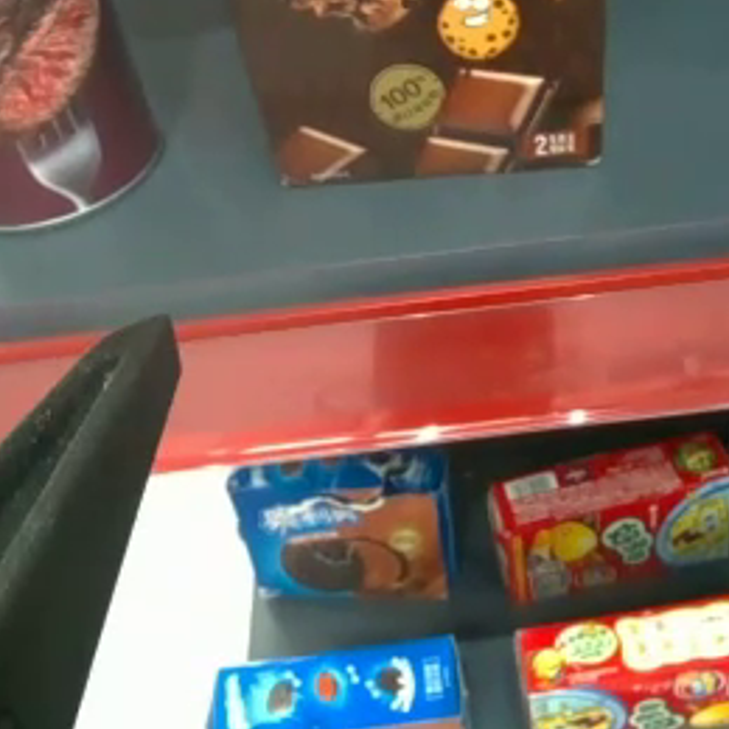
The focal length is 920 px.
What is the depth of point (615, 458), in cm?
53.4
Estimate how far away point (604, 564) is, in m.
0.551
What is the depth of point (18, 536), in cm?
8.7
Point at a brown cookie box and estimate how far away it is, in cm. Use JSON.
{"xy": [407, 91], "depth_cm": 22.4}
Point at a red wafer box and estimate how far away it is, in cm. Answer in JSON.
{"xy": [649, 674], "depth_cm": 46.2}
